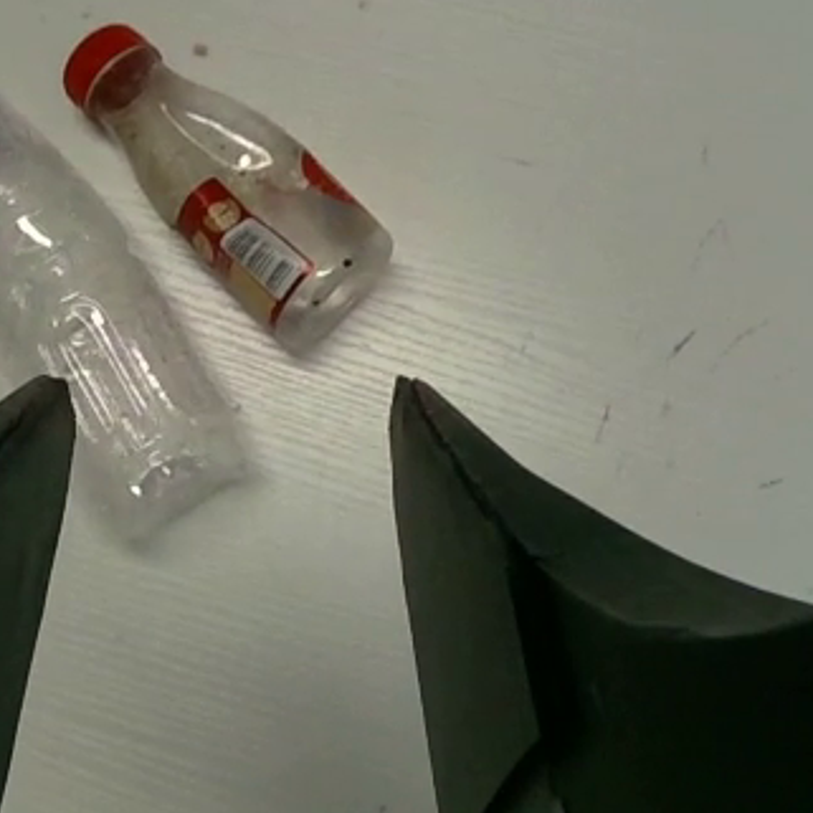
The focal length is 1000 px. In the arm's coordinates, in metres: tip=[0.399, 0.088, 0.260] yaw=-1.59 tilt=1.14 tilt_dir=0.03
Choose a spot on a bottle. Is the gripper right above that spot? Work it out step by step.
Bottle: at (44, 264)
Where the gripper would land: (324, 491)
Gap right in the image ≈ -0.104 m
Gap up in the image ≈ 0.082 m
Image right, in the arm's axes = (cos(yaw), sin(yaw)) = (cos(-1.59), sin(-1.59)) = (-0.019, -1.000)
Image up, in the arm's axes = (-sin(yaw), cos(yaw)) = (1.000, -0.019)
Move = gap right × image right + gap up × image up = -0.104 × (-0.019, -1.000) + 0.082 × (1.000, -0.019) = (0.084, 0.102) m
New position = tip + move = (0.399, 0.088) + (0.084, 0.102) = (0.483, 0.190) m
Length of the move = √(0.084² + 0.102²) = 0.132 m
Lined up (within 0.02 m)? 0.132 ≥ 0.02, so no
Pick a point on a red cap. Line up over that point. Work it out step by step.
Red cap: at (110, 41)
Where the gripper would land: (324, 491)
Gap right in the image ≈ -0.082 m
Gap up in the image ≈ 0.175 m
Image right, in the arm's axes = (cos(yaw), sin(yaw)) = (cos(-1.59), sin(-1.59)) = (-0.019, -1.000)
Image up, in the arm's axes = (-sin(yaw), cos(yaw)) = (1.000, -0.019)
Move = gap right × image right + gap up × image up = -0.082 × (-0.019, -1.000) + 0.175 × (1.000, -0.019) = (0.177, 0.079) m
New position = tip + move = (0.399, 0.088) + (0.177, 0.079) = (0.576, 0.167) m
Length of the move = √(0.177² + 0.079²) = 0.194 m
Lined up before the move (within 0.02 m)? 0.194 ≥ 0.02, so no
